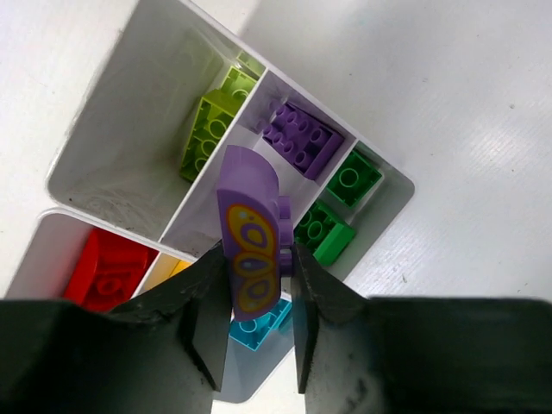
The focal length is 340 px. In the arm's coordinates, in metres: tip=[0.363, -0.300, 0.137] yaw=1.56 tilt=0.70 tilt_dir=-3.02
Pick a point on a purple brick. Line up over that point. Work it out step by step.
Purple brick: pixel (302, 139)
Going straight down, the gripper lands at: (262, 247)
Offset right in the image ≈ 0.013 m
Offset up in the image ≈ 0.047 m
Image right, in the arm's axes = (cos(yaw), sin(yaw)) = (cos(1.56), sin(1.56)) = (0.011, 1.000)
Image up, in the arm's axes = (-sin(yaw), cos(yaw)) = (-1.000, 0.011)
Move = offset right · image right + offset up · image up = 0.013 · (0.011, 1.000) + 0.047 · (-1.000, 0.011) = (-0.047, 0.014) m
New position = tip + move = (0.363, -0.300) + (-0.047, 0.014) = (0.316, -0.286) m
Length of the move = √((-0.047)² + 0.014²) = 0.049 m
Lined up already (within 0.02 m)? 0.049 ≥ 0.02, so no
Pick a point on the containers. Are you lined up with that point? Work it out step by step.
Containers: pixel (130, 113)
Going straight down, the gripper lands at: (262, 247)
Offset right in the image ≈ -0.065 m
Offset up in the image ≈ 0.058 m
Image right, in the arm's axes = (cos(yaw), sin(yaw)) = (cos(1.56), sin(1.56)) = (0.011, 1.000)
Image up, in the arm's axes = (-sin(yaw), cos(yaw)) = (-1.000, 0.011)
Move = offset right · image right + offset up · image up = -0.065 · (0.011, 1.000) + 0.058 · (-1.000, 0.011) = (-0.059, -0.064) m
New position = tip + move = (0.363, -0.300) + (-0.059, -0.064) = (0.304, -0.364) m
Length of the move = √((-0.059)² + (-0.064)²) = 0.087 m
Lined up (within 0.02 m)? 0.087 ≥ 0.02, so no
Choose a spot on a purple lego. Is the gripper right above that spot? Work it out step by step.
Purple lego: pixel (251, 234)
Going straight down, the gripper lands at: (262, 247)
Offset right in the image ≈ 0.001 m
Offset up in the image ≈ 0.014 m
Image right, in the arm's axes = (cos(yaw), sin(yaw)) = (cos(1.56), sin(1.56)) = (0.011, 1.000)
Image up, in the arm's axes = (-sin(yaw), cos(yaw)) = (-1.000, 0.011)
Move = offset right · image right + offset up · image up = 0.001 · (0.011, 1.000) + 0.014 · (-1.000, 0.011) = (-0.014, 0.001) m
New position = tip + move = (0.363, -0.300) + (-0.014, 0.001) = (0.349, -0.299) m
Length of the move = √((-0.014)² + 0.001²) = 0.014 m
Lined up (within 0.02 m)? 0.014 < 0.02, so yes
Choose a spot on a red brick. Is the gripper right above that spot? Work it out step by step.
Red brick: pixel (108, 268)
Going straight down, the gripper lands at: (262, 247)
Offset right in the image ≈ -0.094 m
Offset up in the image ≈ -0.026 m
Image right, in the arm's axes = (cos(yaw), sin(yaw)) = (cos(1.56), sin(1.56)) = (0.011, 1.000)
Image up, in the arm's axes = (-sin(yaw), cos(yaw)) = (-1.000, 0.011)
Move = offset right · image right + offset up · image up = -0.094 · (0.011, 1.000) + (-0.026) · (-1.000, 0.011) = (0.025, -0.094) m
New position = tip + move = (0.363, -0.300) + (0.025, -0.094) = (0.388, -0.394) m
Length of the move = √(0.025² + (-0.094)²) = 0.097 m
Lined up (within 0.02 m)? 0.097 ≥ 0.02, so no
